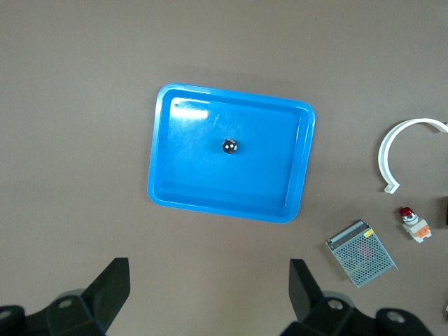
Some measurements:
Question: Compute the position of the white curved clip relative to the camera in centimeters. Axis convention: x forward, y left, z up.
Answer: (58.5, -34.1, 3.6)

